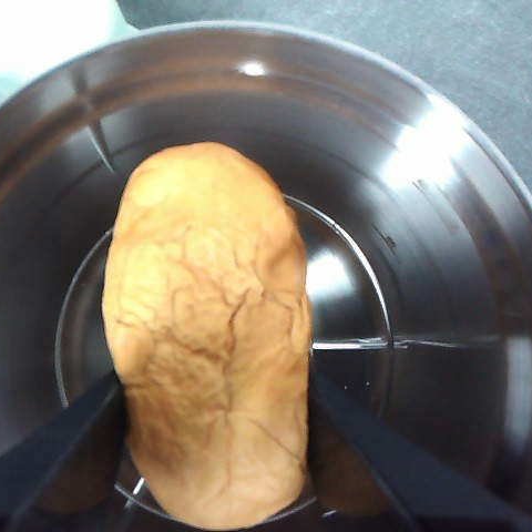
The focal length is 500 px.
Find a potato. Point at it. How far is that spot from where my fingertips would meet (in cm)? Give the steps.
Where the fingertips would meet: at (215, 384), depth ≈ 12.3 cm
Potato: at (208, 333), depth ≈ 10.6 cm
Forward = object depth − fingertip depth = 10.6 − 12.3 = -1.7 cm
Right of the fingertips ≈ -0.2 cm
Down from the fingertips ≈ -1.5 cm
Distance = √(forward² + right² + down²) = √((-1.7)² + (-0.2)² + (-1.5)²) = 2.3 cm
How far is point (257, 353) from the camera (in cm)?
10.7
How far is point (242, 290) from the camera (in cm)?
10.7
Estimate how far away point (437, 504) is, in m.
0.068
